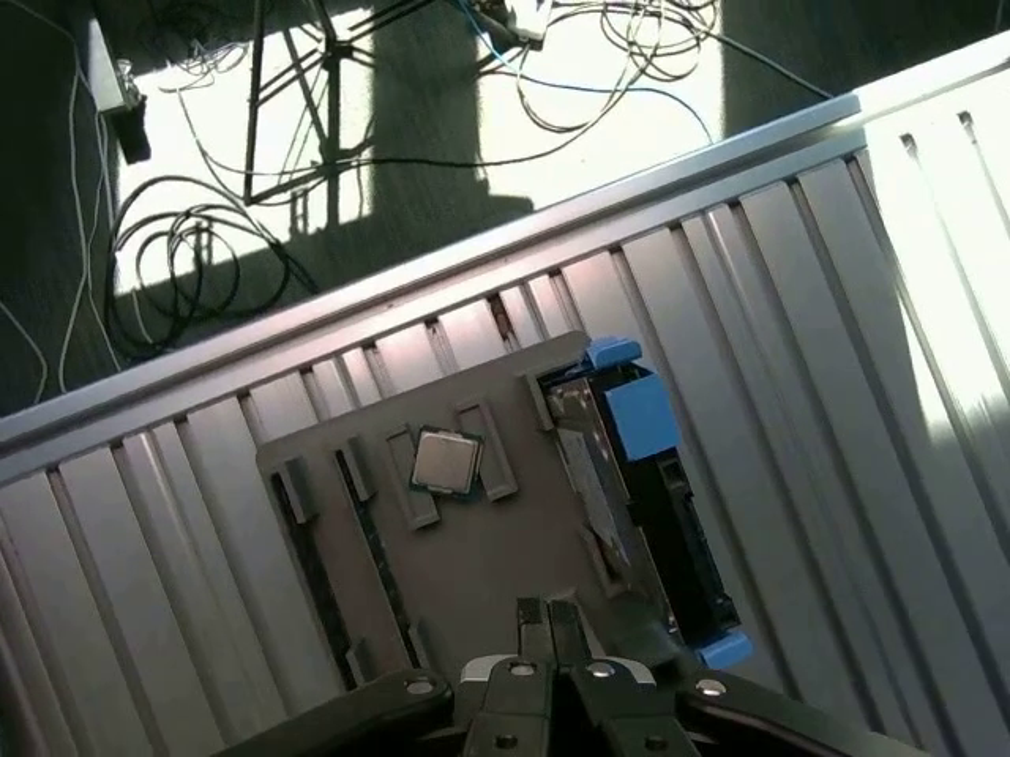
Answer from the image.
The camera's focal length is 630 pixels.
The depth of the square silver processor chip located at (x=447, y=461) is 14 in.
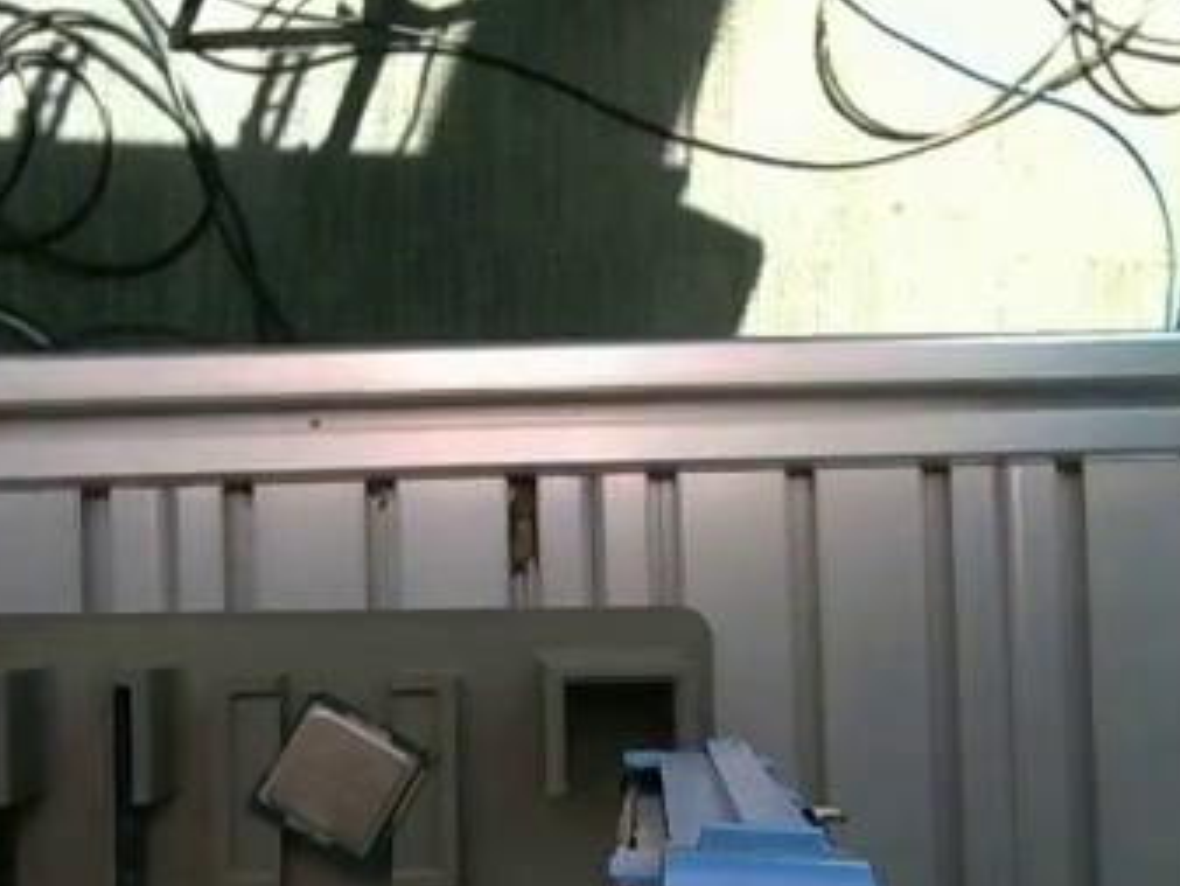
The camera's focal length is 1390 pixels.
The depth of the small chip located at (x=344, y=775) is 15 in.
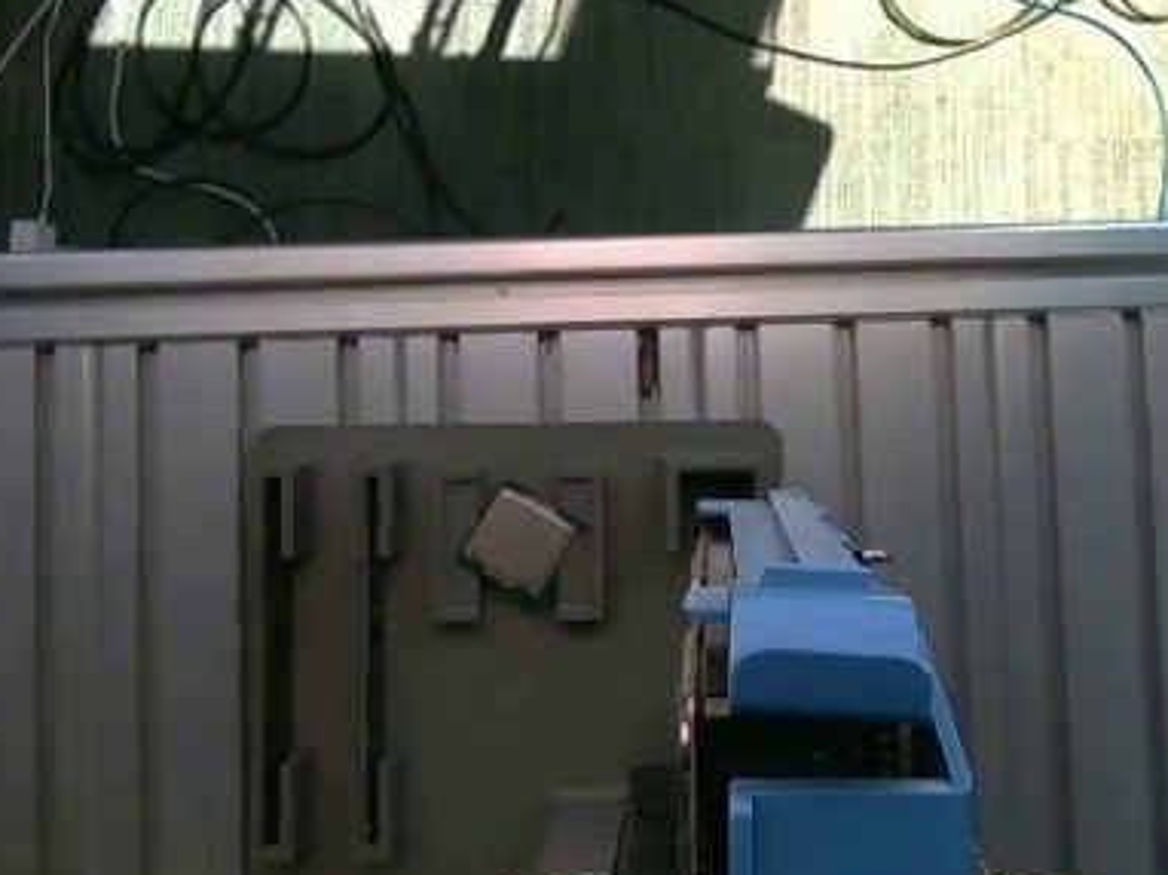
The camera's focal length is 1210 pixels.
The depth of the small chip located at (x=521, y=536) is 18 in.
